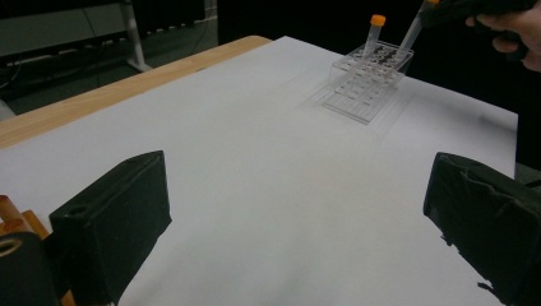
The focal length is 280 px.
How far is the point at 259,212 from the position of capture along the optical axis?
11.06 inches

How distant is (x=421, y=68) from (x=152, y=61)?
166.8 cm

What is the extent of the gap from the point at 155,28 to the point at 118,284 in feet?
8.375

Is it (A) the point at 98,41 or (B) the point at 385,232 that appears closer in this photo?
(B) the point at 385,232

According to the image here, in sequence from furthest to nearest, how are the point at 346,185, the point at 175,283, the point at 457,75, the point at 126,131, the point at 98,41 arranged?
the point at 98,41, the point at 457,75, the point at 126,131, the point at 346,185, the point at 175,283

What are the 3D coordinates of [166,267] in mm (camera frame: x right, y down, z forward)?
(-87, 95, 230)

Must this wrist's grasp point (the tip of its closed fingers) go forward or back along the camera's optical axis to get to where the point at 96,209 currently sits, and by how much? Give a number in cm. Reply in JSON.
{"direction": "back", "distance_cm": 5.3}

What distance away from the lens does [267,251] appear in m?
0.249

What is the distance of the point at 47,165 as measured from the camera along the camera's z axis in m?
0.303

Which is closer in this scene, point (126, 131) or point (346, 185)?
point (346, 185)

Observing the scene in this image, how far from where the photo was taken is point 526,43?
0.366m

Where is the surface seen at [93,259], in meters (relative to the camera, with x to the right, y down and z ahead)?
(-0.039, 0.023, 0.061)

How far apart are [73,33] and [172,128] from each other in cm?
152.9

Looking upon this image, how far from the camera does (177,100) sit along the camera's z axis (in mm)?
426

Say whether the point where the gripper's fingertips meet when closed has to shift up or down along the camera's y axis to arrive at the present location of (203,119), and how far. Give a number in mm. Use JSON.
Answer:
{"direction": "up", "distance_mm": 56}

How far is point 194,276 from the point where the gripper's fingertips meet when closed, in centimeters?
16.4

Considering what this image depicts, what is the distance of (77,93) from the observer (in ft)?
4.970

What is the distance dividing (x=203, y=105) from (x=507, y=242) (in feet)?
1.313

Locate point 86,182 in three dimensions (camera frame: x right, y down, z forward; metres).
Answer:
(-0.194, 0.031, 0.289)

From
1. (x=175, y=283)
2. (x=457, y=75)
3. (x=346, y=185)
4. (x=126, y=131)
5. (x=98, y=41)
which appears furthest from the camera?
(x=98, y=41)

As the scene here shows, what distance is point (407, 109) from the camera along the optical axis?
1.533 ft

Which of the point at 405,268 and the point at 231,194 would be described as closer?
the point at 405,268

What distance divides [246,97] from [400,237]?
0.977ft

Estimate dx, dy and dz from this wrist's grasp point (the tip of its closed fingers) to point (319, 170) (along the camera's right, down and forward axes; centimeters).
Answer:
(5.0, 1.3, 22.1)

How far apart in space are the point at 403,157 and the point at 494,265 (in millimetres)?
325

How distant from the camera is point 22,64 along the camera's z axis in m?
1.666

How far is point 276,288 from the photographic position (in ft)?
0.739
